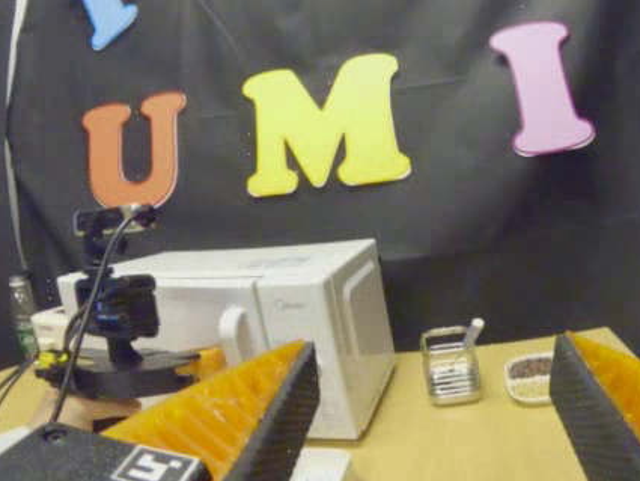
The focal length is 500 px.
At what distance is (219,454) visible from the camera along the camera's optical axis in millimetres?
101

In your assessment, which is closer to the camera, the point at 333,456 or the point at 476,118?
the point at 333,456

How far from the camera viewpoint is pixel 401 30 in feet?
3.044

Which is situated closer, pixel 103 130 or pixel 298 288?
pixel 298 288

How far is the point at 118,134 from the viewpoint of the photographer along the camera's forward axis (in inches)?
42.98

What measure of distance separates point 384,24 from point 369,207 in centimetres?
45.0

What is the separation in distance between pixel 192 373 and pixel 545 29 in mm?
922

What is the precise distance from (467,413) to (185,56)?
1.019 m

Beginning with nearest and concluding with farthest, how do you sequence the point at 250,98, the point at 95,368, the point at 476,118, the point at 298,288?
the point at 95,368 → the point at 298,288 → the point at 476,118 → the point at 250,98

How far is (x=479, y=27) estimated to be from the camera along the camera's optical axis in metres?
0.861

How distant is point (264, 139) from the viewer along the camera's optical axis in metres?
1.032

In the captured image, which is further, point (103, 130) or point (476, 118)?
point (103, 130)

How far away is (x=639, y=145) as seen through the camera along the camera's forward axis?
77.4 centimetres

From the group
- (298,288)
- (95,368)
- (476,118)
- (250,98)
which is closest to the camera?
(95,368)

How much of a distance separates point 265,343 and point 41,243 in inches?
35.99

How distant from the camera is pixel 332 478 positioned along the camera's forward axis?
434 millimetres

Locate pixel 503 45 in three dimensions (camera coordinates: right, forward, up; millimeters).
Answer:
(363, 844, 439)

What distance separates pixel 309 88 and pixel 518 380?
0.773 meters

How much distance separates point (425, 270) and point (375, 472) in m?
0.536

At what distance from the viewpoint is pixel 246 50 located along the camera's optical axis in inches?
40.30

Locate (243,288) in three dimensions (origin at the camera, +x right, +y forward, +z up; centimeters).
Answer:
(-9.2, 56.7, -6.6)

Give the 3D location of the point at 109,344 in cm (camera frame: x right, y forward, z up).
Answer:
(-22.9, 47.7, -13.4)

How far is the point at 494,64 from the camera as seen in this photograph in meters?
0.858
